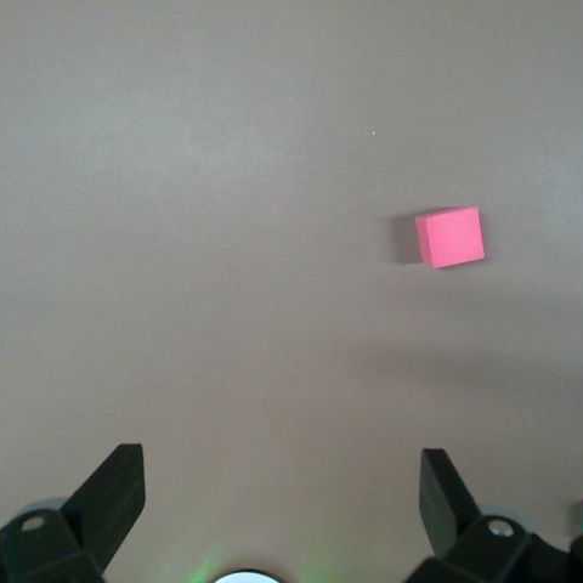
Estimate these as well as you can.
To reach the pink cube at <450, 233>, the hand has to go right.
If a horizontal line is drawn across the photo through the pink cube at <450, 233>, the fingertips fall below it.
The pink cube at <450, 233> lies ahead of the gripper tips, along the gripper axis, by 37.8 cm.
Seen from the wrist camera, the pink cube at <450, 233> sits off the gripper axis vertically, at 10.1 cm up.
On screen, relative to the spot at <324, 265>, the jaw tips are lower.
